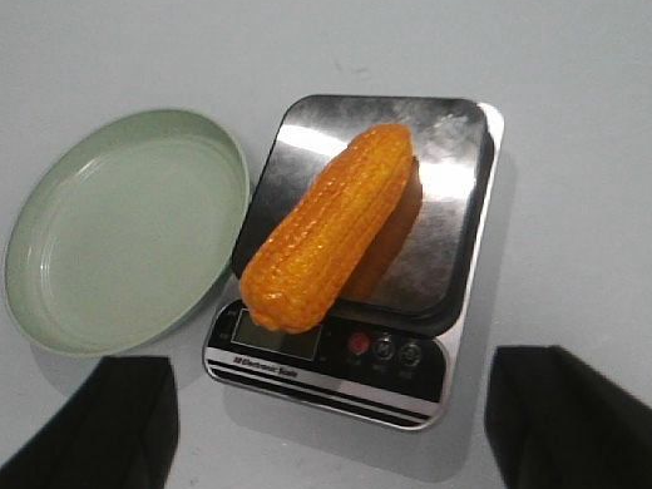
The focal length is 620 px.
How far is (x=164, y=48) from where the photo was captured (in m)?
0.55

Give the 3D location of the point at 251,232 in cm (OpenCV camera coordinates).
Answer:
(-4.6, -0.7, 37.7)

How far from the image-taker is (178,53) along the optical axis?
54.2 centimetres

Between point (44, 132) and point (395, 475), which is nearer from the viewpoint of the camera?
point (395, 475)

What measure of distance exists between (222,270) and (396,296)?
0.377 feet

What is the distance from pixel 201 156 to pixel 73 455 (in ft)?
1.28

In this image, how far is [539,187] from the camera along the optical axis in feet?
1.22

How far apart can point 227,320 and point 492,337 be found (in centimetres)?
15.3

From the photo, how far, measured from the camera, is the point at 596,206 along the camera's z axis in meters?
0.35

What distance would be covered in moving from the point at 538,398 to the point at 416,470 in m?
0.24

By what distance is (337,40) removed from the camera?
1.584 ft

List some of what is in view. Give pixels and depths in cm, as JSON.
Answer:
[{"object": "corn", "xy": [329, 225], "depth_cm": 31.7}]

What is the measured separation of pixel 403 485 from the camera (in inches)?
12.67

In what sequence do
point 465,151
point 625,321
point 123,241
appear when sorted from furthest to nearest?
1. point 123,241
2. point 465,151
3. point 625,321

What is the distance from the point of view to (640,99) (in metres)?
0.38

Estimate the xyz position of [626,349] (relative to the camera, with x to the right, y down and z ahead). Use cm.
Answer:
(15.1, 5.2, 31.6)

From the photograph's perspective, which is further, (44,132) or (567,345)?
(44,132)

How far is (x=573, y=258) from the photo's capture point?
345mm
